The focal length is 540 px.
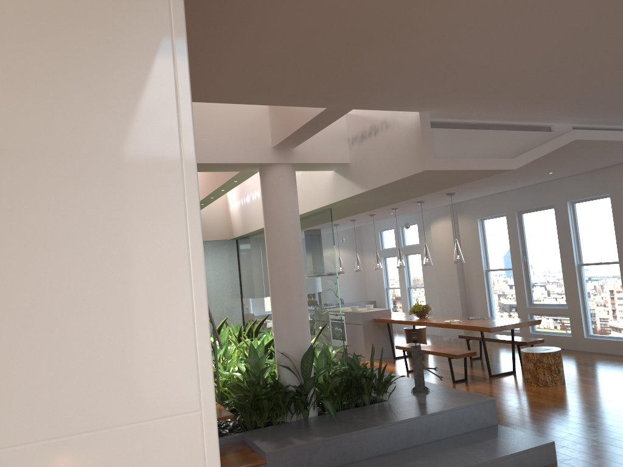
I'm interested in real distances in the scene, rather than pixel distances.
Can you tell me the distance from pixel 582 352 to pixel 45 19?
28.9 ft

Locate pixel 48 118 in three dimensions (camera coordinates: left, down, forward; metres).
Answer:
(0.52, -0.23, 1.06)

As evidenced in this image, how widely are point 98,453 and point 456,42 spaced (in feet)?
8.31

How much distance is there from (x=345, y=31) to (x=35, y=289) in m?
1.98

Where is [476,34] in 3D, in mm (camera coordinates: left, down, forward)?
(-831, -1002, 2714)

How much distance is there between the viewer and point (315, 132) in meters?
4.33

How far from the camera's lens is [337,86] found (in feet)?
10.8

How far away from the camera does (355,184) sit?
195 inches

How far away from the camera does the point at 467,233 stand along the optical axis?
34.9 ft

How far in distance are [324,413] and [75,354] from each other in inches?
160

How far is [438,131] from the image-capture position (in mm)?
4236

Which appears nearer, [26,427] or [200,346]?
[26,427]

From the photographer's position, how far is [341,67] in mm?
2984

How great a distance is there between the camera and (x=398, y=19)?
2.46m

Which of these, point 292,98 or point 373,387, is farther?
point 373,387

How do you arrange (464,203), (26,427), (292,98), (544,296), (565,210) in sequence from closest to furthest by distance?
(26,427)
(292,98)
(565,210)
(544,296)
(464,203)

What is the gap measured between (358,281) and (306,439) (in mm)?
10390

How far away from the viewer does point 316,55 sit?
2791mm

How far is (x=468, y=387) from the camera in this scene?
21.9 ft

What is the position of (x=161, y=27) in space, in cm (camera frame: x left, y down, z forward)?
(33, -45, 117)

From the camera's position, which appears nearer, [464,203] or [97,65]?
[97,65]

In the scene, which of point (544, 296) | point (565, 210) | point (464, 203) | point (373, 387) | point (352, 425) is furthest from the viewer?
point (464, 203)

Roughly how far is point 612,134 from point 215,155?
11.6 ft
